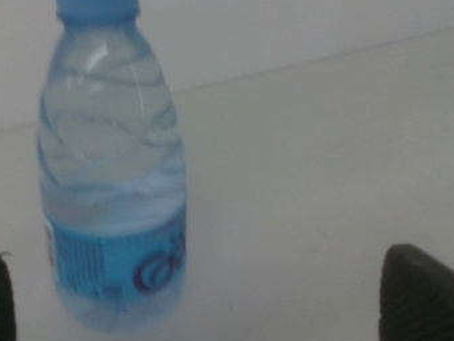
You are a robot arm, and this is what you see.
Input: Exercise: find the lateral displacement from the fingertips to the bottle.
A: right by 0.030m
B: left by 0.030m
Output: B
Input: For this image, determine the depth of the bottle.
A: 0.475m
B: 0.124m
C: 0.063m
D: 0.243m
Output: D
